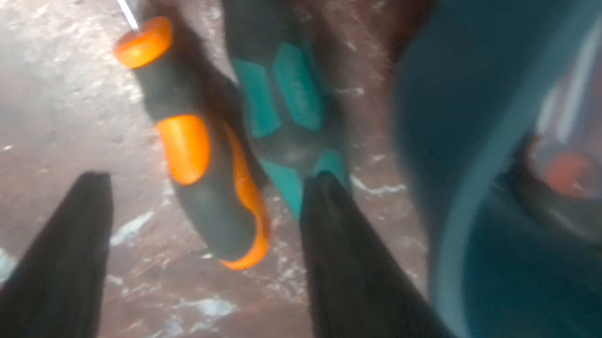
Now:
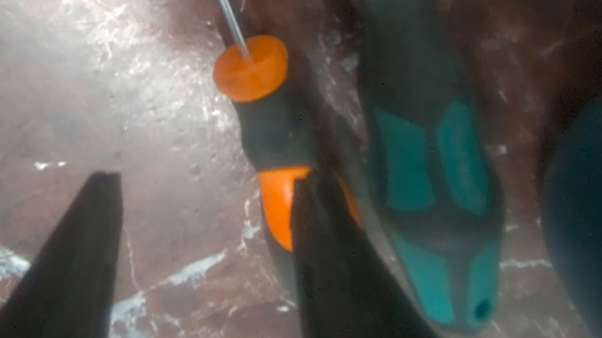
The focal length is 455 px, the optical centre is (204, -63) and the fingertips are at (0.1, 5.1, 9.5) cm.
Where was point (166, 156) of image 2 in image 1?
[93, 130]
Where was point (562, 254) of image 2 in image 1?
[409, 176]
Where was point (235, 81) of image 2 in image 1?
[127, 52]
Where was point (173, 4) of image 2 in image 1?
[84, 0]
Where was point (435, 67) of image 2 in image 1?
[267, 19]
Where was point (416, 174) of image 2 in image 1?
[265, 105]
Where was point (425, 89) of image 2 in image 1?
[261, 36]
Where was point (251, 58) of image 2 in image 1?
[142, 34]
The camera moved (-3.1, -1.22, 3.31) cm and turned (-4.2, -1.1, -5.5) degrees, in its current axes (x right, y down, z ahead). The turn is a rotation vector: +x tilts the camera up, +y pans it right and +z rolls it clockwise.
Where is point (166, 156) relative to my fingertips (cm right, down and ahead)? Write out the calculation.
Same point in image 1: (93, 130)
Lens distortion: small
Without the rotation = (93, 130) rotated by (4.2, 1.1, 5.5) degrees = (89, 80)
Disparity in x = 89 - 166 = -77 px
Pixels from centre = 89 - 204 = -115 px
Depth = (focal length * move right - pixels from centre * move ahead) / disparity = (455 * (-3.1) - (-115) * 3.31) / (-77) = (-1410.5 - (-380.65)) / (-77) = -1029.85 / (-77) = 13.4 cm
Right of the camera ~ -1.1 cm
Down from the camera ~ 6.0 cm
Offset = (right, down, depth) - fingertips = (-1.1, 6.0, 13.4) - (0.1, 5.1, 9.5) = (-1.2, 0.9, 3.9) cm
If I closed now, would that point be between the fingertips? no
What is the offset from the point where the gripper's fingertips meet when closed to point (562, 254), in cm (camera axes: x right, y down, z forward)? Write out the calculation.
Same point in image 1: (409, 176)
Lens distortion: small
Without the rotation = (409, 176) rotated by (4.2, 1.1, 5.5) degrees = (390, 155)
Disparity in x = 390 - 562 = -172 px
Pixels from centre = 390 - 204 = 186 px
Depth = (focal length * move right - pixels from centre * move ahead) / disparity = (455 * (-3.1) - 186 * 3.31) / (-172) = (-1410.5 - 615.66) / (-172) = -2026.16 / (-172) = 11.8 cm
Right of the camera ~ 9.3 cm
Down from the camera ~ 7.7 cm
Offset = (right, down, depth) - fingertips = (9.3, 7.7, 11.8) - (0.1, 5.1, 9.5) = (9.2, 2.6, 2.3) cm
If I closed now, would that point be between the fingertips? no
